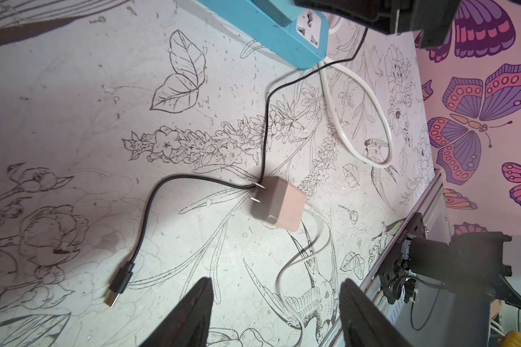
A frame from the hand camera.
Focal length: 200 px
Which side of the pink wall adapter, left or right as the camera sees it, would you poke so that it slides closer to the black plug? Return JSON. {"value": "right"}
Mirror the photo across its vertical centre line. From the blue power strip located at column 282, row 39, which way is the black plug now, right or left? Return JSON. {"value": "right"}
